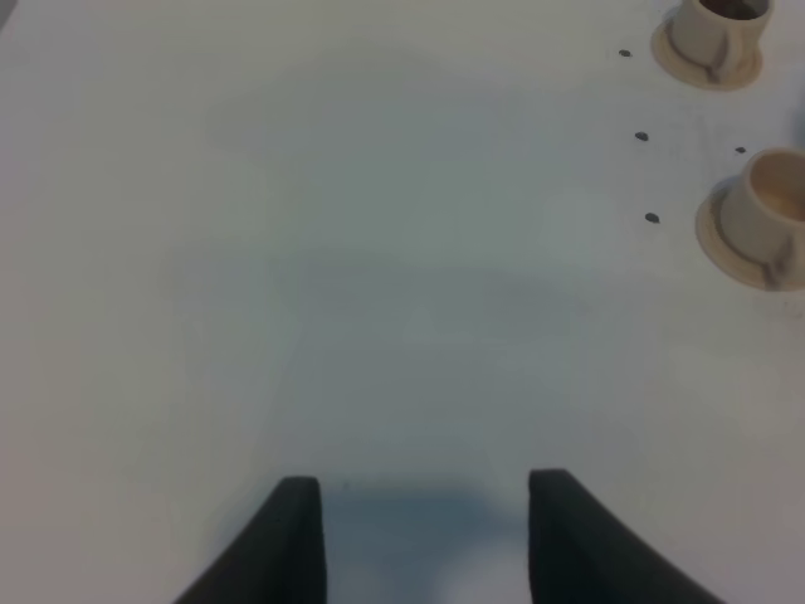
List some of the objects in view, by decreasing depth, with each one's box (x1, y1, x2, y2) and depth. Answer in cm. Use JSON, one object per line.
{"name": "beige saucer", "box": [652, 20, 763, 91], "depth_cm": 49.0}
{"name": "beige cup", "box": [670, 0, 774, 81], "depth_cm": 45.8}
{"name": "beige saucer", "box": [696, 186, 805, 291], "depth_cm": 40.2}
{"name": "beige cup", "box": [717, 148, 805, 287], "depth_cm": 38.2}

